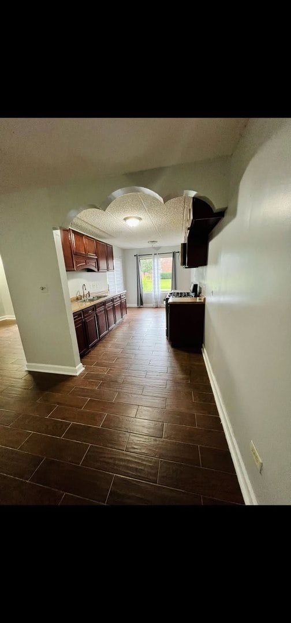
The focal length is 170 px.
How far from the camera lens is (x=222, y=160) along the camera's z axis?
4.76 ft

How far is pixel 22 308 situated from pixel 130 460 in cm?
222

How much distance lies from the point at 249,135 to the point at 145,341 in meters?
2.88

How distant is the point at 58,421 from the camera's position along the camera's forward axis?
5.32 feet

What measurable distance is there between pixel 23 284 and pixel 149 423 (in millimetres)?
2233

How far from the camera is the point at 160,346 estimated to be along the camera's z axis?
308 centimetres

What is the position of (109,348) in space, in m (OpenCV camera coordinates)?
(-0.66, 0.68, 3.09)

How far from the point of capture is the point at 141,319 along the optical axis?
188 inches

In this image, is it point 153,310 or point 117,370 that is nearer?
point 117,370

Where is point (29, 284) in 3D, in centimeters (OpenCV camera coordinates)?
(-151, -36, 221)

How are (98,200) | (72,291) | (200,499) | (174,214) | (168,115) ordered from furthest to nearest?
(72,291) → (174,214) → (98,200) → (200,499) → (168,115)

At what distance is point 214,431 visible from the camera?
1.44 meters

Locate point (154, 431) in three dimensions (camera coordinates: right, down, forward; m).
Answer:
(0.08, 1.03, 1.46)

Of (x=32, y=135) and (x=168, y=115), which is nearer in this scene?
(x=168, y=115)

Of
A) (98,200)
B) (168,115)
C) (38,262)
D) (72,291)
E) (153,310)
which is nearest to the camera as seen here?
(168,115)

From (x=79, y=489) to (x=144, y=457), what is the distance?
0.45 meters

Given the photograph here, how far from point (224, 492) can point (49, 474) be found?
1.17 meters

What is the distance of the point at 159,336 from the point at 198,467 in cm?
245

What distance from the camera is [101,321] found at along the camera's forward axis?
3463 mm

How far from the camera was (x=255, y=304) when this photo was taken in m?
0.91

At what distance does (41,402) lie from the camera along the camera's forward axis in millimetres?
1886

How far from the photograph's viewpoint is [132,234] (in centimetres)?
418

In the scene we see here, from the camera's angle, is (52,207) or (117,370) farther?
(117,370)
